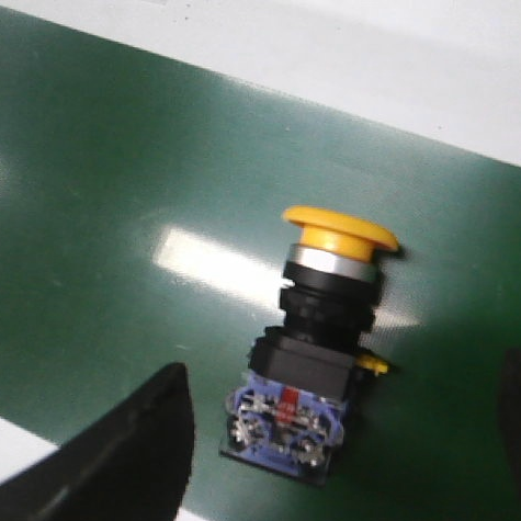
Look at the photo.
<question>how far sideways is the button at 310,351 from the tool tip
Answer in centimetres. Leave out the unit. Use signs: + is right.</question>
<answer>-1.1</answer>
<question>Forward gap along the gripper's axis between gripper tips and the button at 310,351 (centimetres)? Leave out the unit.</question>
<answer>3.6</answer>
